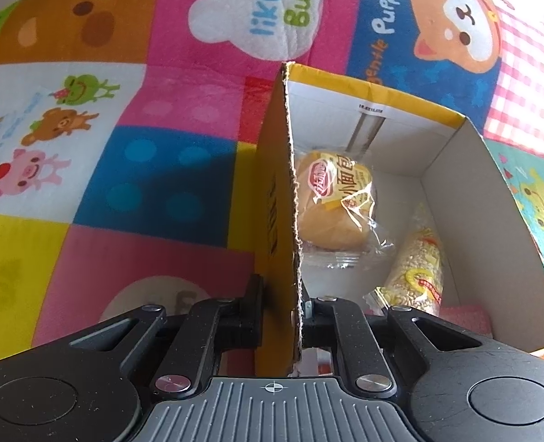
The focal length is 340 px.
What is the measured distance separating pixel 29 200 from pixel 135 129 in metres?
0.098

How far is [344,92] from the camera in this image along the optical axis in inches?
8.45

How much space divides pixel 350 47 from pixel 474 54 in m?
0.161

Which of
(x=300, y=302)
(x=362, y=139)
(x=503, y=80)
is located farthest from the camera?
(x=503, y=80)

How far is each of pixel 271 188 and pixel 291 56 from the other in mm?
205

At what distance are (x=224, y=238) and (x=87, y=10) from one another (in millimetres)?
278

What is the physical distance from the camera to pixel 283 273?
116mm

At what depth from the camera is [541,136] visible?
371 millimetres

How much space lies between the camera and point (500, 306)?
0.569 ft

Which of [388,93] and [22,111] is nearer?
[388,93]

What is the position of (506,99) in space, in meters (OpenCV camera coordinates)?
(0.301, -0.152, 0.338)

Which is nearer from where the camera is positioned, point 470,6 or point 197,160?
point 197,160

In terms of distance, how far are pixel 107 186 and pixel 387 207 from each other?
20.4 centimetres

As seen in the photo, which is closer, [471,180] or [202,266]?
[202,266]

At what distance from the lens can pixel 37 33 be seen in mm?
252

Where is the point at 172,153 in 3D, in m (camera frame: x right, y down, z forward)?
(-0.072, -0.048, 0.233)

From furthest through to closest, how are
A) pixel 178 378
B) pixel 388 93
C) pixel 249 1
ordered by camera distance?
1. pixel 249 1
2. pixel 388 93
3. pixel 178 378

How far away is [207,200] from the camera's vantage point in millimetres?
216

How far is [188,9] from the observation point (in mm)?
273

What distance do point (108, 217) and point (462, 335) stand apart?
19.3cm

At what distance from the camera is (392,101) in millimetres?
220

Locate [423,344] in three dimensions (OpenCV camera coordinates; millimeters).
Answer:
(36, 30, 72)

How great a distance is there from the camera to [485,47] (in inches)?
12.19
